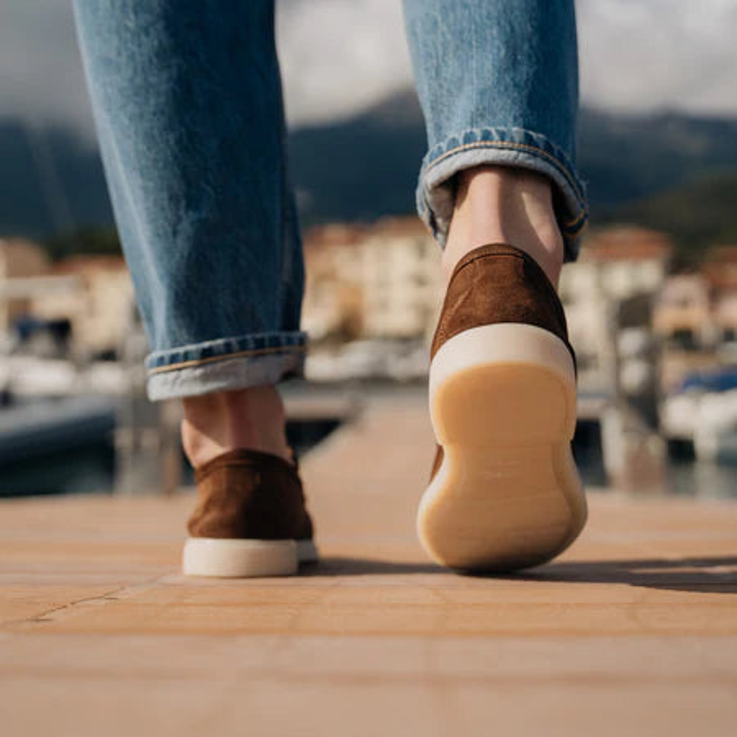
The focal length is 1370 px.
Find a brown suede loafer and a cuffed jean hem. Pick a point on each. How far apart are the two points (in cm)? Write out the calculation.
Brown suede loafer: pixel (500, 418), depth ≈ 83.1 cm
Cuffed jean hem: pixel (500, 156), depth ≈ 86.5 cm
Difference across the image ≈ 16.5 cm
Depth difference = 86.5 − 83.1 = 3.4 cm
Straight-line distance = √(difference across the image² + depth difference²) = √(16.5² + 3.4²) = 16.8 cm
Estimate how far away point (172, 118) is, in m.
0.94
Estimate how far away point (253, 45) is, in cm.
96.6
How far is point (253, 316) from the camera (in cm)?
95.6
